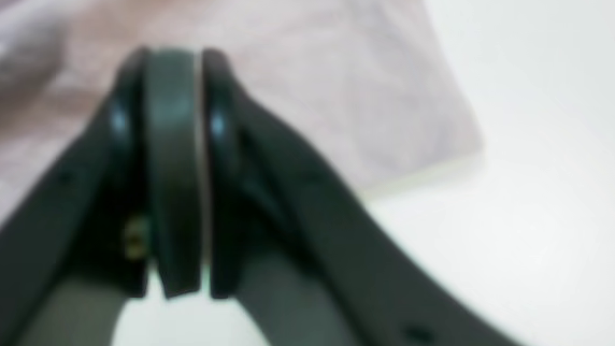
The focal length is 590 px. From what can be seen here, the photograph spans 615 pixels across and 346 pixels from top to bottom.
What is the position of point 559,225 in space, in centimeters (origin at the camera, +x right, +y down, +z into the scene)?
(7.6, 1.5, 20.2)

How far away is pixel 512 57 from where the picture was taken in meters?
0.190

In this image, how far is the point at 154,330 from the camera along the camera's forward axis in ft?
0.577

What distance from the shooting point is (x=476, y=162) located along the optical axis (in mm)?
193

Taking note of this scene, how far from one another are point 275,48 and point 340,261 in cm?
11.2

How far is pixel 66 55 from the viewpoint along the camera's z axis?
0.493 feet

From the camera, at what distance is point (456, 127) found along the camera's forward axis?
7.45 inches

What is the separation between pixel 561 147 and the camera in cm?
19.8

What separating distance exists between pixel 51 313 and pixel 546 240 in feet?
0.563

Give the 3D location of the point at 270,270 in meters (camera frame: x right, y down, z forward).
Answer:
(-0.006, 0.014, 0.088)

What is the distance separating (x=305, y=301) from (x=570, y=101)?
149 millimetres

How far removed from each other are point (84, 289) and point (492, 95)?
0.488ft

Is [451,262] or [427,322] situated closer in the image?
[427,322]

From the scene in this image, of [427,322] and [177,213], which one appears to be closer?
[427,322]

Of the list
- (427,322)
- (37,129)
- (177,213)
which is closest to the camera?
(427,322)

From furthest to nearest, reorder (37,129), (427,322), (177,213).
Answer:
(37,129)
(177,213)
(427,322)

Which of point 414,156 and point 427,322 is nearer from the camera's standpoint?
point 427,322

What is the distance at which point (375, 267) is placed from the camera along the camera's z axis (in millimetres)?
72

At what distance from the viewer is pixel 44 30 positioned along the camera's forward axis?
0.147 m

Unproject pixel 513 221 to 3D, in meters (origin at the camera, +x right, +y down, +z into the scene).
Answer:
(0.061, 0.014, 0.198)

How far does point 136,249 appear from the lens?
96mm
